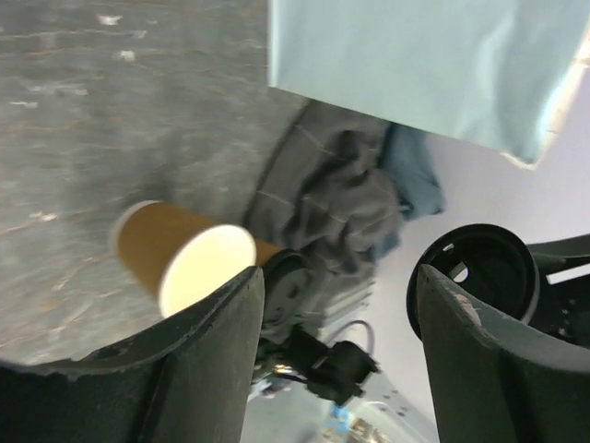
Which way, and how far, should the hand shift sideways to be centered on the unlidded paper cup?
=> 109 mm to the left
What forward advance puts the fingertips level with the unlidded paper cup?
=> 80 mm
Is the cloth at pixel x=322, y=212 less than 500 mm away from the gripper tips or not? (yes/no)
=> Yes
